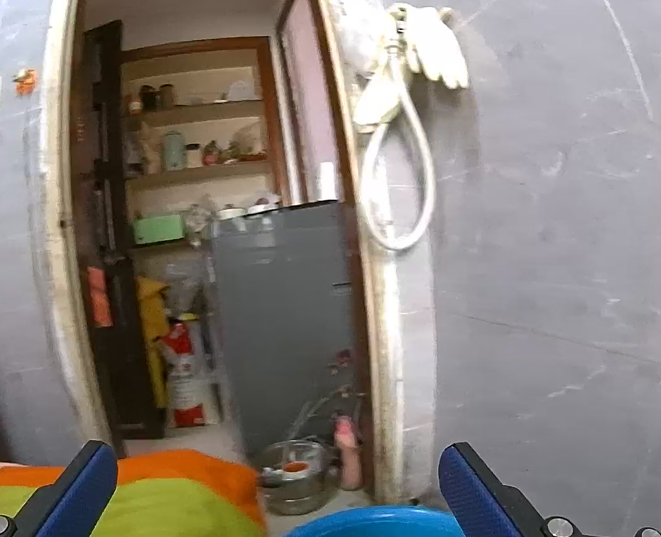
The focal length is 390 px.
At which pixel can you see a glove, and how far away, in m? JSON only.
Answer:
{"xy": [427, 40], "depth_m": 0.631}

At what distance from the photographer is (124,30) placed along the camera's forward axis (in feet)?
5.730

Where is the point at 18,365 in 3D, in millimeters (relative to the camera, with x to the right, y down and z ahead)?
(-677, 188, 617)

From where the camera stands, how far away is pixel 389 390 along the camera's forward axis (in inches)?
35.68

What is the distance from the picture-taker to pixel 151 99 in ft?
6.237

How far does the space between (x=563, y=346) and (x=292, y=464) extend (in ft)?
2.724

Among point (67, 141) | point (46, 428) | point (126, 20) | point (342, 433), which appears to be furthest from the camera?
point (126, 20)

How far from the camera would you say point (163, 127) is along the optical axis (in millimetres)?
1963

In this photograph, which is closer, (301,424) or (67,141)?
(67,141)

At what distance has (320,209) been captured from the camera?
1.247 metres

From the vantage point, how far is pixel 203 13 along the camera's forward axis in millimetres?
1900

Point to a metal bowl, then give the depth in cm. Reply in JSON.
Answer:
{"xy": [295, 472], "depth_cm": 96.4}

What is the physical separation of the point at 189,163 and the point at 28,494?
6.444ft

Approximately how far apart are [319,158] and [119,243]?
3.123 ft

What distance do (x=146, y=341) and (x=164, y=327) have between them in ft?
0.445

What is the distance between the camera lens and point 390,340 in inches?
35.38

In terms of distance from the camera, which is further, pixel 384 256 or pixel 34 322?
pixel 384 256

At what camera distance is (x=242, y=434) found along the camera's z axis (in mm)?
1137

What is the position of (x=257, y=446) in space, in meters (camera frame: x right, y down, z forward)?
(-0.230, 0.579, 1.144)
